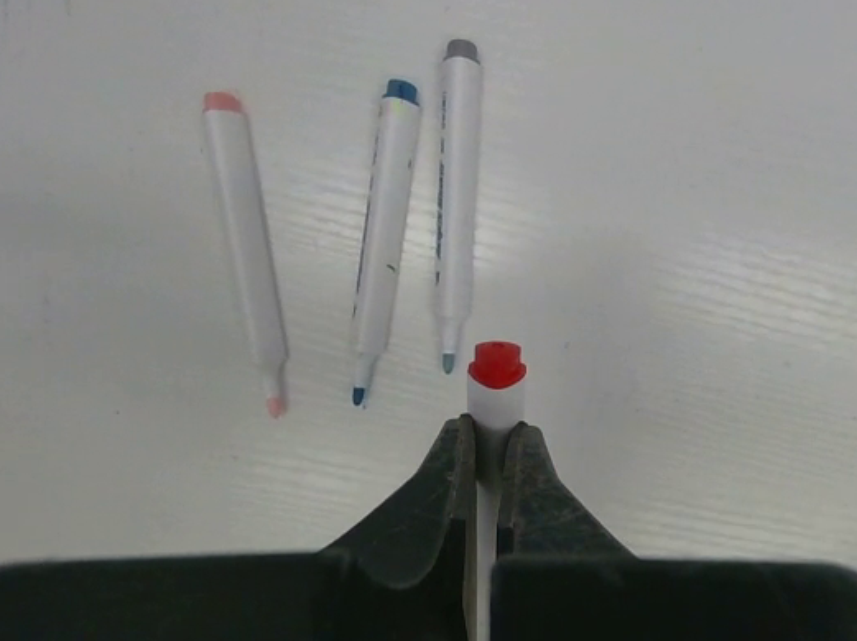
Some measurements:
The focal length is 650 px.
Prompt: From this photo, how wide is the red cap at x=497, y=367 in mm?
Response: 12 millimeters or so.

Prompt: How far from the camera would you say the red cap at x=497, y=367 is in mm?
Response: About 134 millimeters from the camera.

